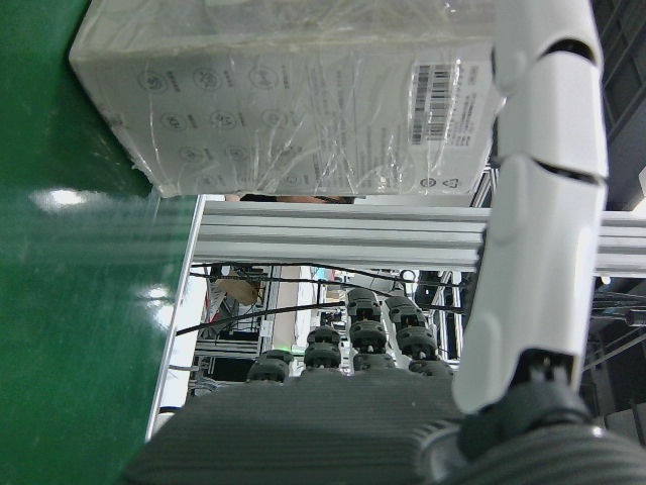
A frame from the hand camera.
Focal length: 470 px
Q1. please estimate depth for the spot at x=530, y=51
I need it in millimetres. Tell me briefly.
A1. The spot at x=530, y=51 sits 80 mm from the camera.

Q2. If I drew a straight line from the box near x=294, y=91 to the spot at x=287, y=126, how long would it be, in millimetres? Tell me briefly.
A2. Measured in 3D, the distance from the box near x=294, y=91 to the spot at x=287, y=126 is 20 mm.

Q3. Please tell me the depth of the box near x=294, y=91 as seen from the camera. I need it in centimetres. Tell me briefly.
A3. The camera is separated from the box near x=294, y=91 by 17.5 cm.

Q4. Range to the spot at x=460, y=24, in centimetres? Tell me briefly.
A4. The distance from the camera to the spot at x=460, y=24 is 15.5 cm.

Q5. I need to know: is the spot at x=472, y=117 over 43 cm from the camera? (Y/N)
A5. N.

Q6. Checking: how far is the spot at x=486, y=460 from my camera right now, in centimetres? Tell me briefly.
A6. Relative to the camera, the spot at x=486, y=460 sits at a depth of 6.5 cm.

